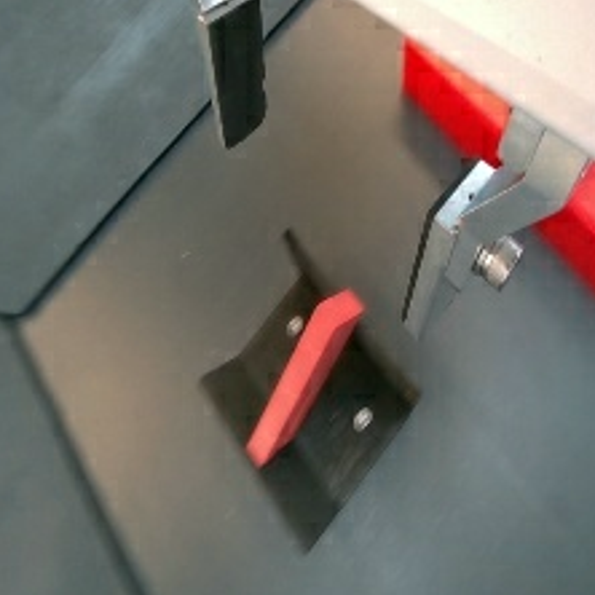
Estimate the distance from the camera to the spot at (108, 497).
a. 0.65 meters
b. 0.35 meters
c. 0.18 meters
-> b
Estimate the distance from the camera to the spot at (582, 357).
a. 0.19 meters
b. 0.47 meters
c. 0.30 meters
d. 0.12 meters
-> c
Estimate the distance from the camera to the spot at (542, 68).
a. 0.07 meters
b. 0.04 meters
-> a
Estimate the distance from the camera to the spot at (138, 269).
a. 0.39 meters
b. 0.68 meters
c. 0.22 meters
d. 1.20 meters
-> a
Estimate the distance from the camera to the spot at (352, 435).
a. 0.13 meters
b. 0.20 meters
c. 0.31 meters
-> c
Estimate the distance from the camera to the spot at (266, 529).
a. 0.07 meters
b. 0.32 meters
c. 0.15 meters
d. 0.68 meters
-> b
